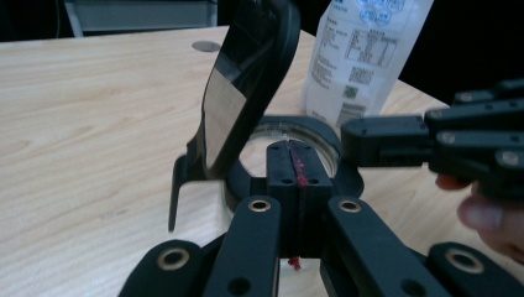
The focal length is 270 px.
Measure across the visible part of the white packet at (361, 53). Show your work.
Actual size ≈ 8.6 cm
Edge pixels: (318, 34), (399, 70)
Apparent size = √((399 - 318)² + (70 - 34)²) = 89 px
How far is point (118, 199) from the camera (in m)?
0.21
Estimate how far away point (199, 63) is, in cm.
40.1
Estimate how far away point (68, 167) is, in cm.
22.2
